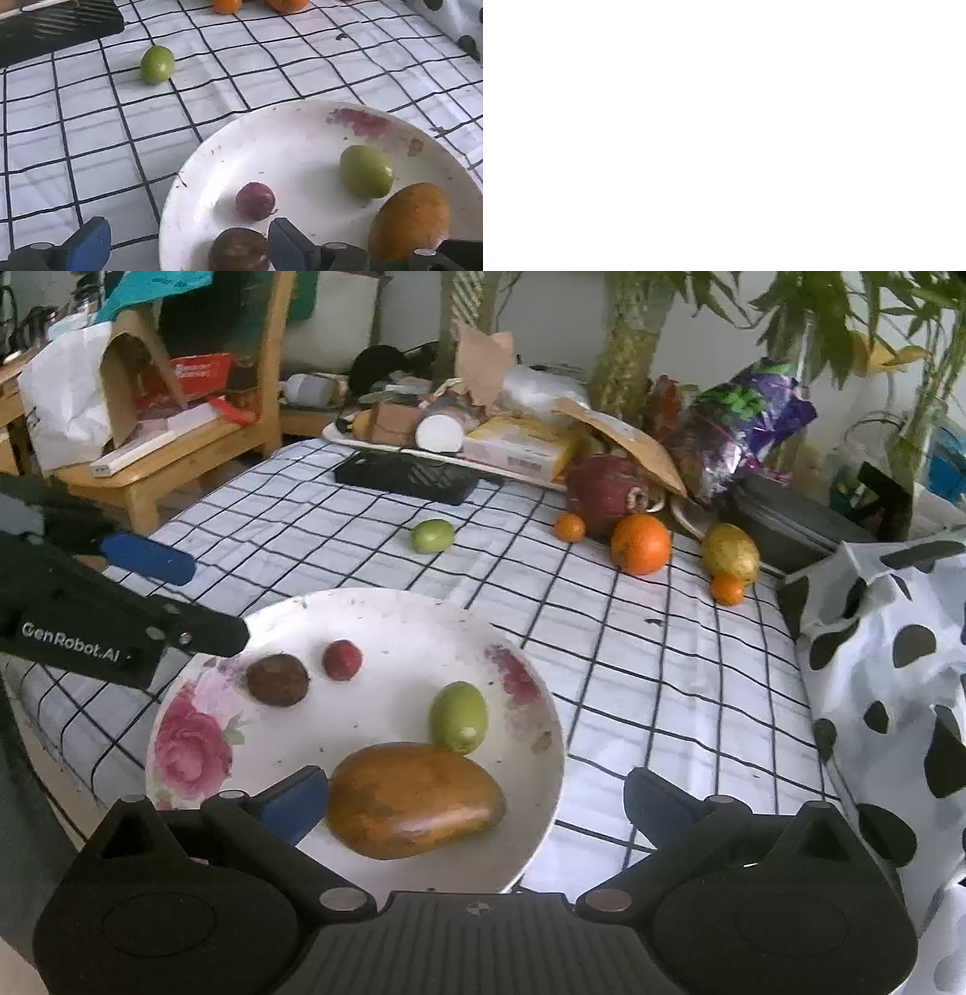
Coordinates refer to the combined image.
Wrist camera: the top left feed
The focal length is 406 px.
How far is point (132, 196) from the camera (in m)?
0.255
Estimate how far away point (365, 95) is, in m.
0.320
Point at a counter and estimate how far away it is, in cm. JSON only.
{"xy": [2, 152], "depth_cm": 28.1}
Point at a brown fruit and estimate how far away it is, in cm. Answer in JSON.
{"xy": [239, 256], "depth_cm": 19.6}
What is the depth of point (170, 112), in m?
0.308
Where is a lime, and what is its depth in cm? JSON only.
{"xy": [156, 64], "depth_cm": 31.8}
